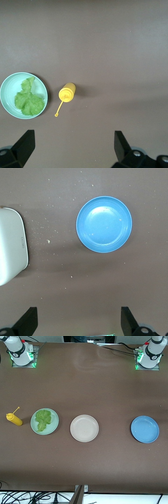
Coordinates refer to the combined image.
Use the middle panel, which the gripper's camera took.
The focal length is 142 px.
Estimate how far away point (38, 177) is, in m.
0.47
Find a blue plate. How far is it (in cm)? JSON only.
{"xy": [104, 224], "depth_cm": 52.0}
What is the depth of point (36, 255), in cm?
54.9
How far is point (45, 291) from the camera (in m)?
0.60
